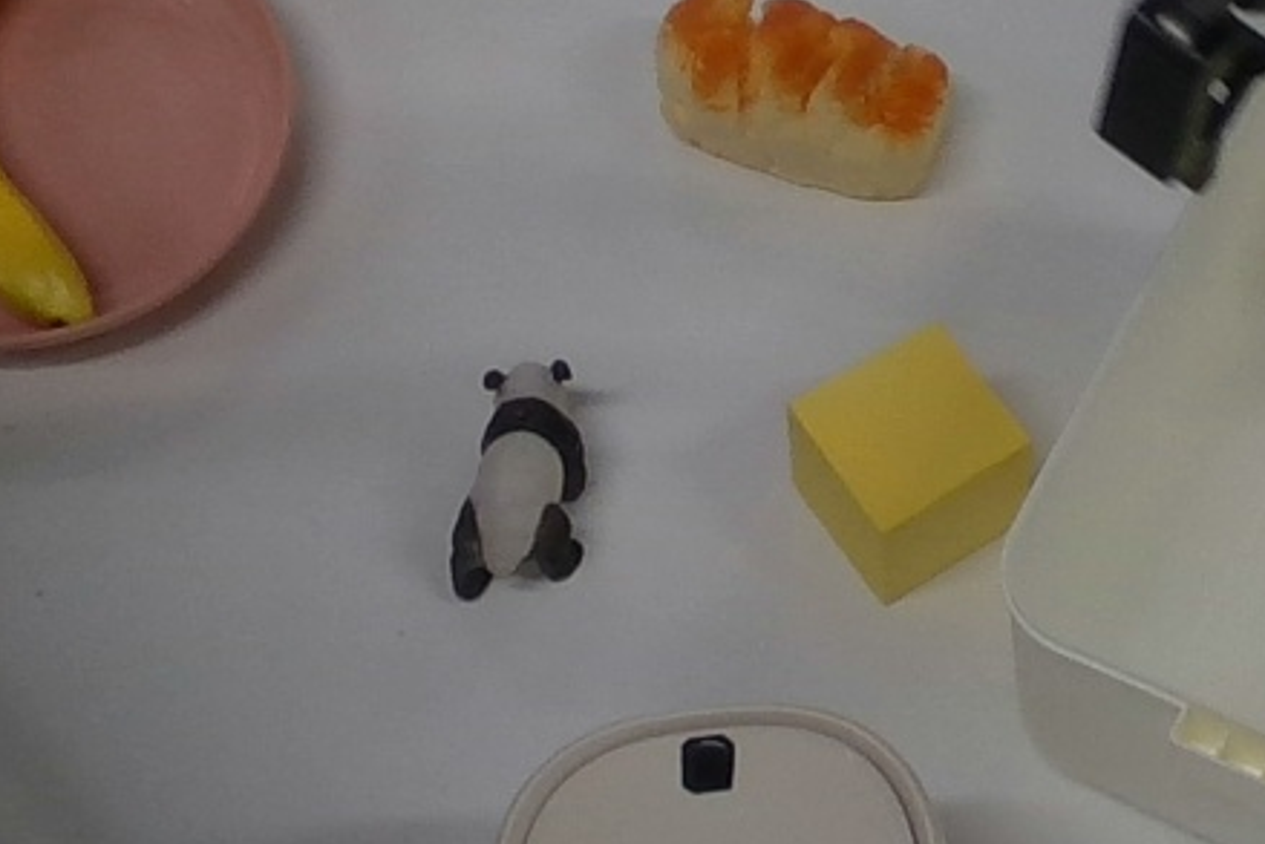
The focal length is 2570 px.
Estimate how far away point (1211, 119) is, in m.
0.712
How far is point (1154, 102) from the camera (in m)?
0.684
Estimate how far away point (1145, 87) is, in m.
0.683
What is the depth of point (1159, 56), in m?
0.670
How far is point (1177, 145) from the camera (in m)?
0.694
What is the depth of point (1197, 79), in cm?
66.8
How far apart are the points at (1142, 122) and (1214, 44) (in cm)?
5.0
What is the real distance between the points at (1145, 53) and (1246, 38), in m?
0.047
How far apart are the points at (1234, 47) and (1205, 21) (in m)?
0.035
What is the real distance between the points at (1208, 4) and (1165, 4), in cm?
1.2
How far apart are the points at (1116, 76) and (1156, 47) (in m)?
0.022
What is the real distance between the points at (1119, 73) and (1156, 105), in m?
0.013
